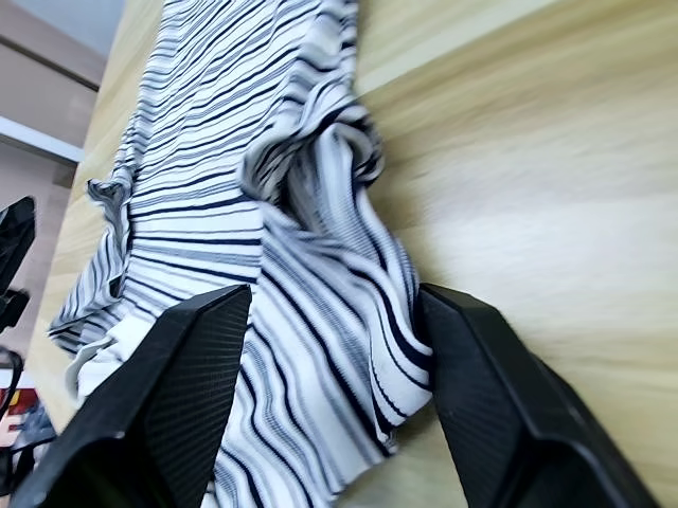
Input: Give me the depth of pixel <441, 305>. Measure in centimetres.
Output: ~8 centimetres
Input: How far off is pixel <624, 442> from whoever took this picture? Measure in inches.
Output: ~3 inches
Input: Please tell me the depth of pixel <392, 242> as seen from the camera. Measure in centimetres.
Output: ~10 centimetres
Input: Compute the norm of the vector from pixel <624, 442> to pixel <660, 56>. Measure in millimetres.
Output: ~92 millimetres
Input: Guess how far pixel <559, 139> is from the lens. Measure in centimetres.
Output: ~9 centimetres
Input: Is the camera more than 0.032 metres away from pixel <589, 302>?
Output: yep
